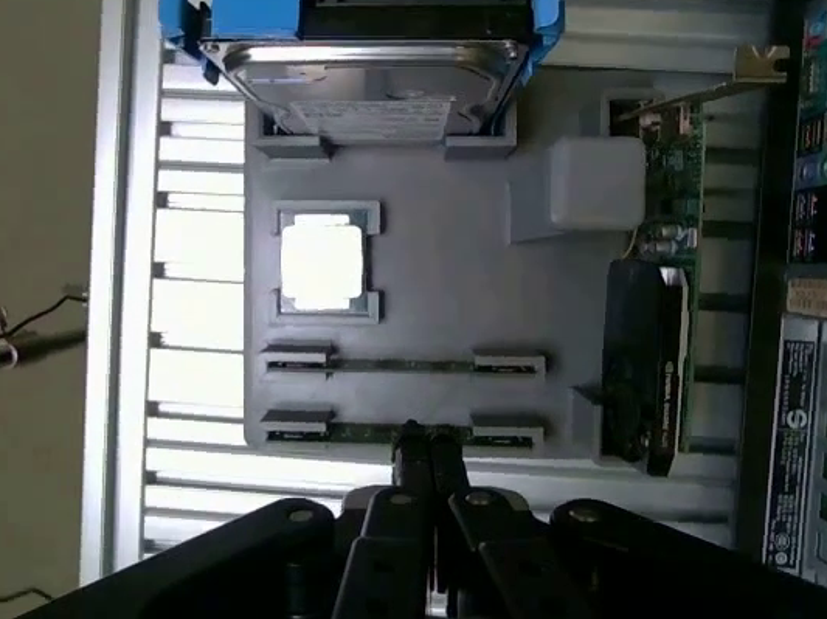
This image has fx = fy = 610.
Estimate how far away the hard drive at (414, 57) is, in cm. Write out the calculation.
Real size ~ 11.1 cm
Opposite edges: (192, 55), (540, 59)
Size in the image = sqrt((540 - 192)**2 + (59 - 55)**2) = 348 px
Depth = focal length * real size / size in the image = 610 * 11.1 / 348 = 19.5 cm
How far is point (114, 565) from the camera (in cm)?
35.7
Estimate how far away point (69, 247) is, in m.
1.23
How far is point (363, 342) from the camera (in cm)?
32.8
